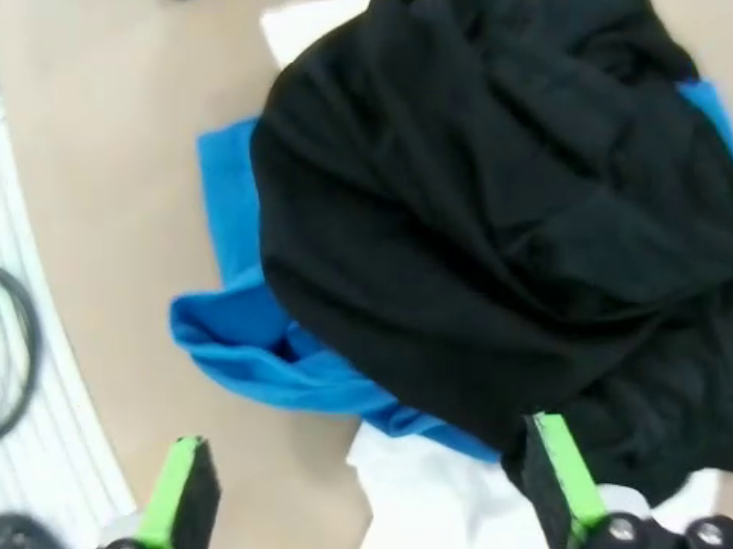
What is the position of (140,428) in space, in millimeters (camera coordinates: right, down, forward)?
(-151, 101, 337)

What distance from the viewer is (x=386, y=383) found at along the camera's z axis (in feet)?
0.767

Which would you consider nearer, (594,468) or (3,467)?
(594,468)

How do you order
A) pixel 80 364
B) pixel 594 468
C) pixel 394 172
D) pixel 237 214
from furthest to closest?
pixel 80 364, pixel 237 214, pixel 394 172, pixel 594 468

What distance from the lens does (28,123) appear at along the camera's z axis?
39.8 cm

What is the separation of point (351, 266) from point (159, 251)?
18.0cm

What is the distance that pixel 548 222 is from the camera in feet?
0.686

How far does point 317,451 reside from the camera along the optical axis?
319 millimetres

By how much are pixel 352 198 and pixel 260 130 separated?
68 mm

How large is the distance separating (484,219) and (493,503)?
175 mm

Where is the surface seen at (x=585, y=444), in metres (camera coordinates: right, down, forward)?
(0.082, 0.064, 0.191)

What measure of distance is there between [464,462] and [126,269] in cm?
25.4

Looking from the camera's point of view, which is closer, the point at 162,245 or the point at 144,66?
the point at 162,245

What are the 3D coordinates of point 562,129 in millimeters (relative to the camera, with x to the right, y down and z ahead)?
(82, -62, 220)

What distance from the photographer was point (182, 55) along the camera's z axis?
0.384 meters

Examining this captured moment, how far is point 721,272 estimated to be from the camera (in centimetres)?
20.3

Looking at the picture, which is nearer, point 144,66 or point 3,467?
point 144,66

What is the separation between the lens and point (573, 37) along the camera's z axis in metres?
0.255

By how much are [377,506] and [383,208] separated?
0.574 feet

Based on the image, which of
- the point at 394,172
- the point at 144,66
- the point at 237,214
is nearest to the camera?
the point at 394,172

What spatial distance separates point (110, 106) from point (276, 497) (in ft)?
1.016

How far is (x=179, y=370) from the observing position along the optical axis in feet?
1.115

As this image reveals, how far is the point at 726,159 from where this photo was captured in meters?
0.227
